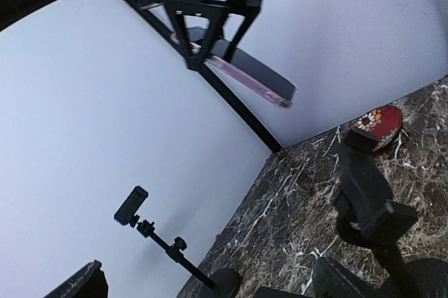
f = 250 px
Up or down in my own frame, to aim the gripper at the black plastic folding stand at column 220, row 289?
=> Move down.
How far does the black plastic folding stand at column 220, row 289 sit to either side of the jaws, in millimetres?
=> Best guess: 27 millimetres to the right.
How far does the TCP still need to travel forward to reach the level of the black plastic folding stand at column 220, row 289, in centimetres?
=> Something like 23.3 centimetres.
